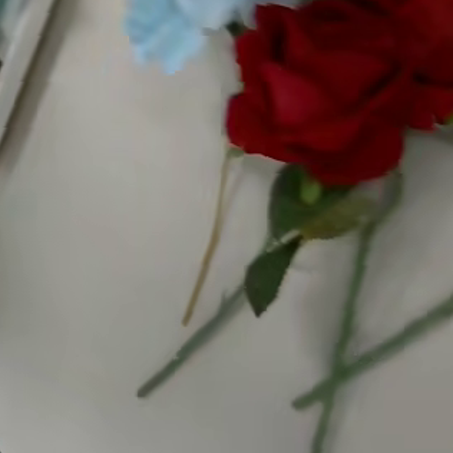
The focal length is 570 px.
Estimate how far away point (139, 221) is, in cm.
45.0
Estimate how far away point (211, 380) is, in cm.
37.7
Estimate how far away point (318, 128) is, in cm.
25.0
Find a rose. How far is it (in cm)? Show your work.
Pixel: (341, 92)
Opposite edges: (320, 0), (320, 181)
Size in pixels = 181 - 0 = 181 px
Actual size: about 8.2 cm
Distance = focal length * actual size / size in pixels = 570 * 8.2 / 181 = 25.8 cm
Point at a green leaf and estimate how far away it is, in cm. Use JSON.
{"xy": [263, 280], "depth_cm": 29.3}
